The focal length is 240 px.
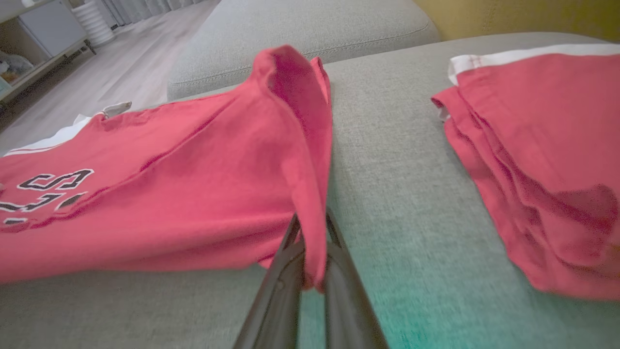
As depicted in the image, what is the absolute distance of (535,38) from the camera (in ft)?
0.894

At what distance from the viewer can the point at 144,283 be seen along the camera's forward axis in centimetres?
13.3

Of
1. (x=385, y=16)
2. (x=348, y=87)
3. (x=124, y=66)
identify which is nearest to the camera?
(x=348, y=87)

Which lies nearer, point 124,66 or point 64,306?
point 64,306

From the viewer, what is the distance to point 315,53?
41.5 centimetres

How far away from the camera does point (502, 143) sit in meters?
0.119

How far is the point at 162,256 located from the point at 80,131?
0.803 ft

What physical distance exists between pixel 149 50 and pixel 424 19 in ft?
7.209

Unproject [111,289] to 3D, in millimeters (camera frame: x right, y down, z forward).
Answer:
(-115, 55, 134)

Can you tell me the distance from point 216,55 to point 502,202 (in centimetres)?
50.4

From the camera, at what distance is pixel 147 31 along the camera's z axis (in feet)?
7.577

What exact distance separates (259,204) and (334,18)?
0.458 m

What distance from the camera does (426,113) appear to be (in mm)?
183

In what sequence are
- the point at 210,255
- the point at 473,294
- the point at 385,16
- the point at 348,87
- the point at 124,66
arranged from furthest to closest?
the point at 124,66 → the point at 385,16 → the point at 348,87 → the point at 210,255 → the point at 473,294

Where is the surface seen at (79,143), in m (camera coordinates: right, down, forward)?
(-0.250, -0.054, 0.248)

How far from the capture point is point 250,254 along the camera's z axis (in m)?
0.122

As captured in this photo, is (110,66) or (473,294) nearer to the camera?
(473,294)

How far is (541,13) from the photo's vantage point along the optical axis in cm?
33.5

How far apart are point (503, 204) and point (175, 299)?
179 mm

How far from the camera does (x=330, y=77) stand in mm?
259

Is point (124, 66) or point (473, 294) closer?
point (473, 294)

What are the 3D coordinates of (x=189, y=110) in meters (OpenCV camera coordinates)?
(-0.123, -0.084, 0.240)

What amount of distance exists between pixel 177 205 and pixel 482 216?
0.171m
